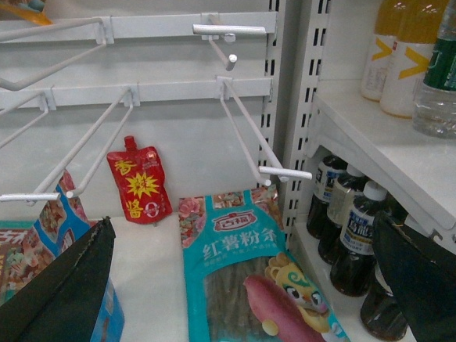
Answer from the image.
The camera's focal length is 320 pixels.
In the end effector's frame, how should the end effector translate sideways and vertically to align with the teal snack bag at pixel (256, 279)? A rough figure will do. 0.05 m right, 0.30 m down
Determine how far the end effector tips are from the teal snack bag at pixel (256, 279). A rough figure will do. 0.37 m
